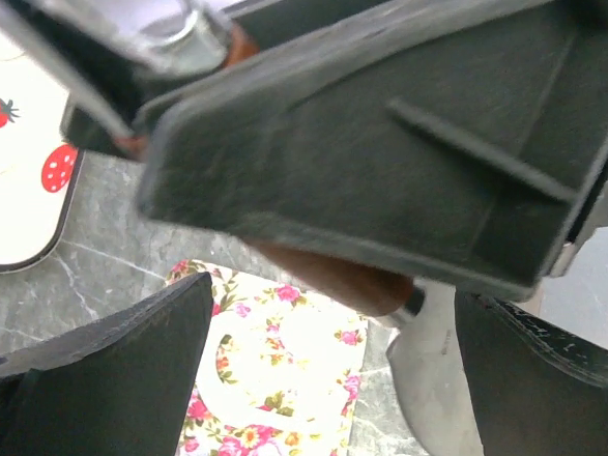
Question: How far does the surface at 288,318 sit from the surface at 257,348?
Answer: around 4.5 centimeters

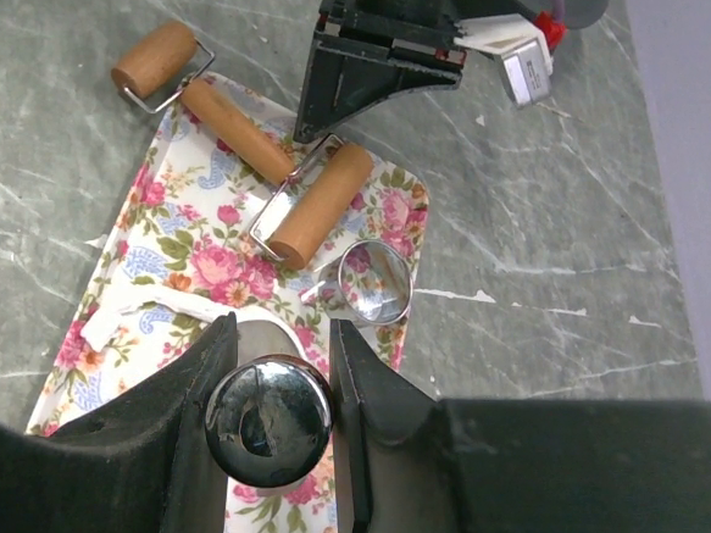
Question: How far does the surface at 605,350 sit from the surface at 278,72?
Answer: around 39.2 centimeters

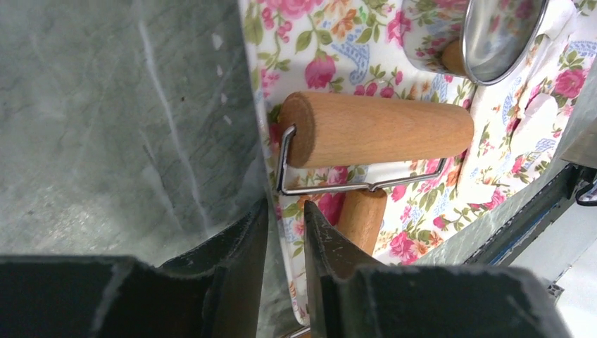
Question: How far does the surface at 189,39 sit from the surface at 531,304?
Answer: around 11.2 centimeters

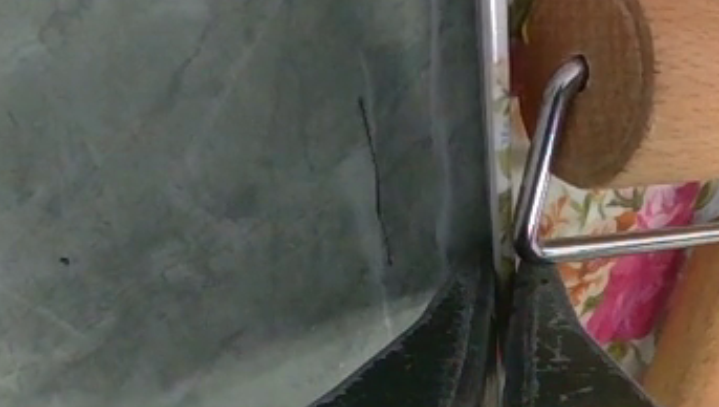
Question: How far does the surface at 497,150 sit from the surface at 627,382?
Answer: around 5.5 centimeters

